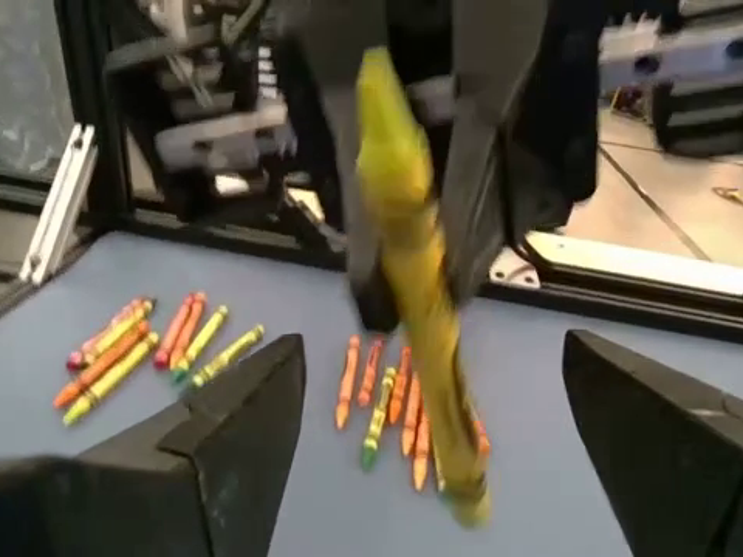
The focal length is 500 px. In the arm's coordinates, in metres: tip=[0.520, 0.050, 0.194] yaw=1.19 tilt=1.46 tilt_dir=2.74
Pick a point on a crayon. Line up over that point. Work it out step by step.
Crayon: pixel (418, 316)
Where the gripper would land: (432, 359)
Gap right in the image ≈ -0.009 m
Gap up in the image ≈ -0.022 m (measured in the arm's xy plane; from this camera angle, the point appears above the landing spot)
Image right, in the arm's axes = (cos(yaw), sin(yaw)) = (cos(1.19), sin(1.19)) = (0.372, 0.928)
Image up, in the arm's axes = (-sin(yaw), cos(yaw)) = (-0.928, 0.372)
Move = gap right × image right + gap up × image up = -0.009 × (0.372, 0.928) + (-0.022) × (-0.928, 0.372) = (0.017, -0.017) m
Target = tip + move = (0.520, 0.050) + (0.017, -0.017) = (0.537, 0.033) m
Length of the move = √(0.017² + (-0.017)²) = 0.024 m
Lined up already (within 0.02 m)? 0.024 ≥ 0.02, so no
